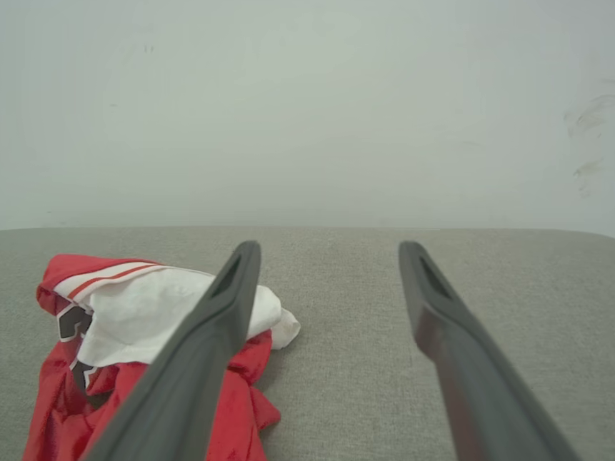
Input: When you look at this picture and think about how far things are from the camera, which would you say is nearer, the spot at (571, 245) or the spot at (61, 76)?
Output: The spot at (571, 245).
